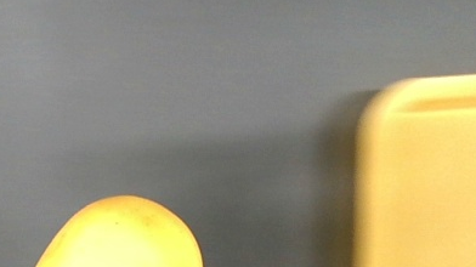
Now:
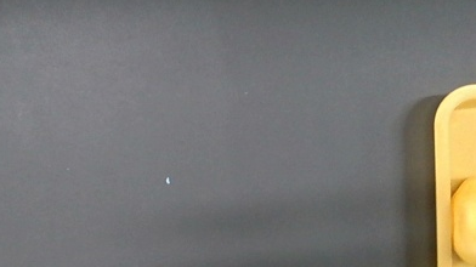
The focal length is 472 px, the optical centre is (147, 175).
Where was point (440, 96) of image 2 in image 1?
[373, 87]
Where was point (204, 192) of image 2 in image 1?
[12, 230]
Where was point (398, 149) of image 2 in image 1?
[310, 167]
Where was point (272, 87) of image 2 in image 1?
[118, 66]
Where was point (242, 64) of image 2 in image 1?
[67, 27]
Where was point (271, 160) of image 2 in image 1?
[117, 182]
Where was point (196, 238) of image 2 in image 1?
out of view
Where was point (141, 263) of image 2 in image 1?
out of view
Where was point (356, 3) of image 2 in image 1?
out of view
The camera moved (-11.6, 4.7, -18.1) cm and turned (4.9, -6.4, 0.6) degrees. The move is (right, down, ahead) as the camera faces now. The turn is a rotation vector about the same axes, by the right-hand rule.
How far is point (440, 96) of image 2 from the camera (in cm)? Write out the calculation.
Match in image 1: (373, 87)
Lens distortion: small
Without the rotation = (373, 87) rotated by (-4.9, 6.4, -0.6) degrees = (437, 121)
Shift in y = 121 - 96 = 25 px
Pixels from centre = 121 - 175 = -54 px
Depth = (focal length * move down - pixels from centre * move ahead) / shift = (472 * 4.7 - (-54) * (-18.1)) / 25 = (2218.4 - 977.4) / 25 = 1241 / 25 = 49.6 cm
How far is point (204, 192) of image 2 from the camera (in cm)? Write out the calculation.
Match in image 1: (12, 230)
Lens distortion: small
Without the rotation = (12, 230) rotated by (-4.9, 6.4, -0.6) degrees = (67, 271)
Shift in x = 67 - 204 = -137 px
Pixels from centre = 67 - 147 = -80 px
Depth = (focal length * move right - pixels from centre * move ahead) / shift = (472 * (-11.6) - (-80) * (-18.1)) / (-137) = (-5475.2 - 1448) / (-137) = -6923.2 / (-137) = 50.5 cm
